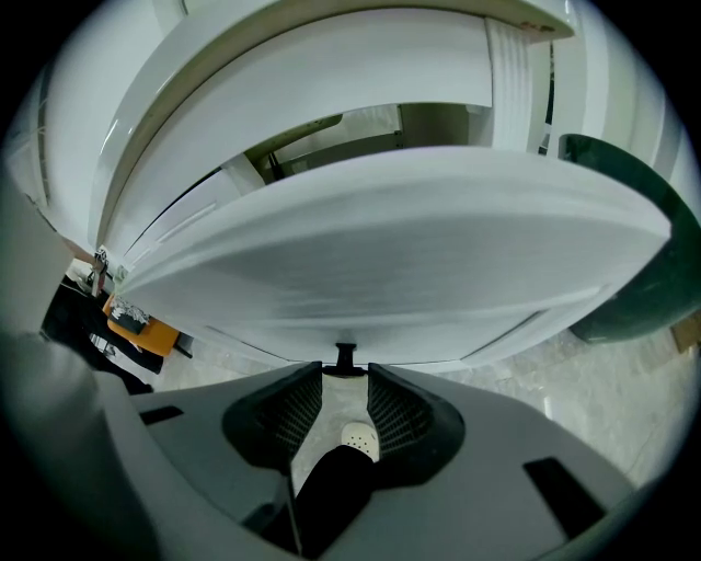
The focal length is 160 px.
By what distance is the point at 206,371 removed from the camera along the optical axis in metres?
0.67

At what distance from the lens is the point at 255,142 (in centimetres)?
12.2

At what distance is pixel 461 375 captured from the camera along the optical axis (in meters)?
0.46

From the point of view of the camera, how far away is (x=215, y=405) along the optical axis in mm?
45

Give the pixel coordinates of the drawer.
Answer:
(415, 252)

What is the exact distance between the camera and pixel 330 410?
1.630 feet

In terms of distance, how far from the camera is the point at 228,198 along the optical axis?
169 millimetres

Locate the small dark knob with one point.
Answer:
(345, 352)

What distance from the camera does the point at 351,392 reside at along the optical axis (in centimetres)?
52.4

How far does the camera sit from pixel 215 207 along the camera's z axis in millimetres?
177
